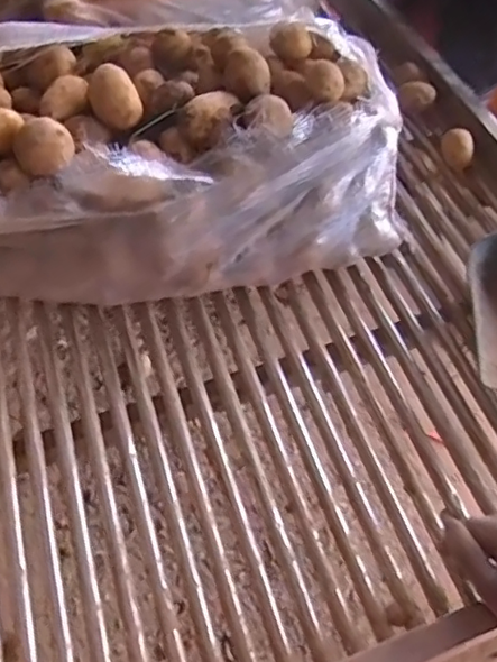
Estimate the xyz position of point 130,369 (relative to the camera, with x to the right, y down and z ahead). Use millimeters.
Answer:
(-137, 44, 765)

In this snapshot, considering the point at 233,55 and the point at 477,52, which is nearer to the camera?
the point at 233,55

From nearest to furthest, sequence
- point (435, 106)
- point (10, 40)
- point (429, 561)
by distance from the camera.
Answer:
point (429, 561) → point (10, 40) → point (435, 106)

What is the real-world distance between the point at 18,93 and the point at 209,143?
0.869 feet

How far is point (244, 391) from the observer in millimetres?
753

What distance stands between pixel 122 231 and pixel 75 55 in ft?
1.04

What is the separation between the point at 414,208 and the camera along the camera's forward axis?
0.90 metres

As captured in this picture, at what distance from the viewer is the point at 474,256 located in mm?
808

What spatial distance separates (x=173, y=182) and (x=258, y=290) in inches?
7.22

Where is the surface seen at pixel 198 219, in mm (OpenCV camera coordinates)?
(-57, -128, 728)

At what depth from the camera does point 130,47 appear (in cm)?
84.1

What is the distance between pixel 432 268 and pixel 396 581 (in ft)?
1.31

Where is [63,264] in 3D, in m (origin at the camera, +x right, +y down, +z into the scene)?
(-0.207, -0.076, 0.728)

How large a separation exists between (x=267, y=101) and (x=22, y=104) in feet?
1.04

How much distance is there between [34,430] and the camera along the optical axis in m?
0.73

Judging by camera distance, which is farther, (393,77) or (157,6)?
(393,77)

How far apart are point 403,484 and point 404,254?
31.4cm

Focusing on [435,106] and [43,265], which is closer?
[43,265]

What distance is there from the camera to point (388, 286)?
0.83 meters

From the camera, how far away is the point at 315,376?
762mm

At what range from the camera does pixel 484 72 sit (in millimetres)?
1144

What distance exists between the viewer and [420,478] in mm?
690

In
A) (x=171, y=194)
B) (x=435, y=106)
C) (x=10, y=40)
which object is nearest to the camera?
(x=171, y=194)
